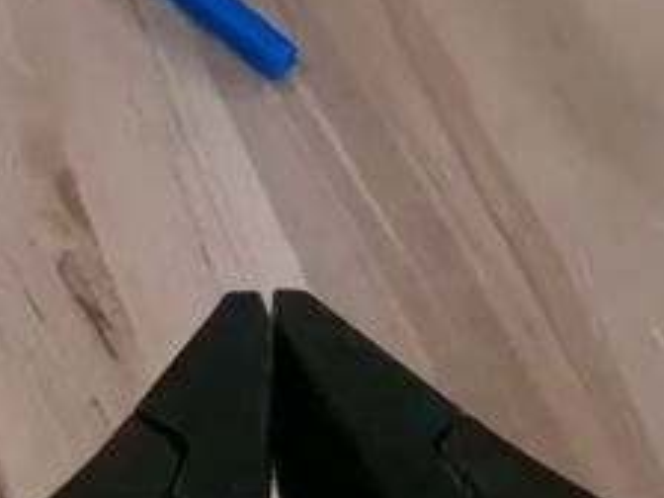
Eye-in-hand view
From this vantage point, how far off is the spot at pixel (x=579, y=128)? In centimetres, please. Answer in JSON.
Answer: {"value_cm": 22.4}
What is the depth value of the spot at pixel (x=422, y=152)? In centimetres, please. Answer in JSON.
Answer: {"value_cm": 22.8}
Estimate the camera's range to the spot at pixel (x=28, y=380). In centimetres, please. Answer in JSON.
Answer: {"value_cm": 23.4}
What's the spatial distance between the spot at pixel (x=579, y=128) and the spot at pixel (x=499, y=19)? In centimetres, please. Answer in JSON.
Answer: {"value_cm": 3.2}
